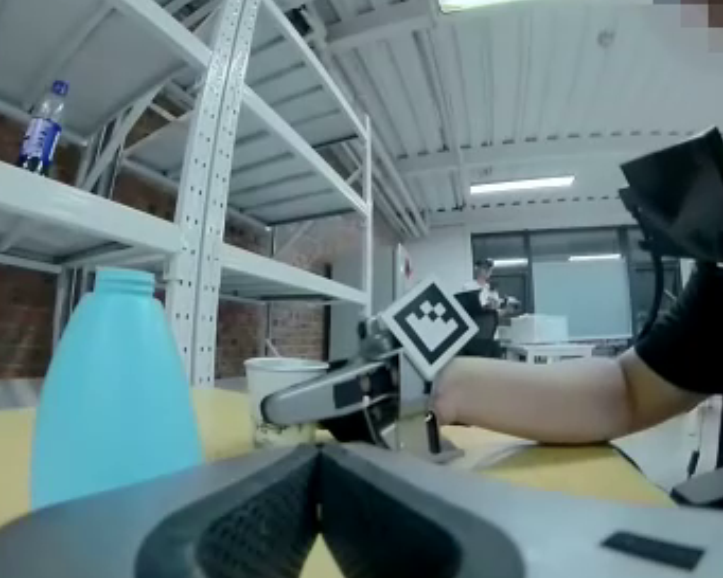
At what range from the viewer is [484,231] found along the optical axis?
16.358 ft

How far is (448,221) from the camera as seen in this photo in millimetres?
5095

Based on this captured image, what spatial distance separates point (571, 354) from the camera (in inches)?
84.99

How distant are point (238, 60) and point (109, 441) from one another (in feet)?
2.840

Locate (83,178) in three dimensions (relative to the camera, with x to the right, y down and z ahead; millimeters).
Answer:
(-846, -347, 743)

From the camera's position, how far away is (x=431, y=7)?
151.9cm

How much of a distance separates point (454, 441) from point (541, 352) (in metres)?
2.392

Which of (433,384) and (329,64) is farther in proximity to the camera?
(329,64)

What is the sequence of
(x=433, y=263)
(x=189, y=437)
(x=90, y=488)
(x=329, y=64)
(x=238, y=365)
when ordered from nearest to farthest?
(x=90, y=488) < (x=189, y=437) < (x=238, y=365) < (x=329, y=64) < (x=433, y=263)

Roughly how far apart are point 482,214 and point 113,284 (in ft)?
17.712

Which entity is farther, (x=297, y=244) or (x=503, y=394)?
(x=297, y=244)

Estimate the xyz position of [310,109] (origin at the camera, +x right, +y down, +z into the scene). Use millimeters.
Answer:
(-212, -803, 1296)

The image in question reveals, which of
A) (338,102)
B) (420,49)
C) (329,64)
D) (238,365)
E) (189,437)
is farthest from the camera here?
(420,49)

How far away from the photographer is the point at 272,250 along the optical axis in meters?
1.685

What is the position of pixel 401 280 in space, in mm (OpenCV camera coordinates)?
(301, -63, 2392)

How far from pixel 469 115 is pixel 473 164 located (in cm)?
60.3

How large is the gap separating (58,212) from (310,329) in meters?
2.004

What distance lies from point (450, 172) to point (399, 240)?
1.501m

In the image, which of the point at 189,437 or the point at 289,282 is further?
the point at 289,282

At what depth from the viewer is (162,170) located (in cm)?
103.0

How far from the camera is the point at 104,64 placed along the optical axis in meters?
0.505

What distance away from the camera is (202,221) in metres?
0.555

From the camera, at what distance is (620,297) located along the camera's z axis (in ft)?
13.757
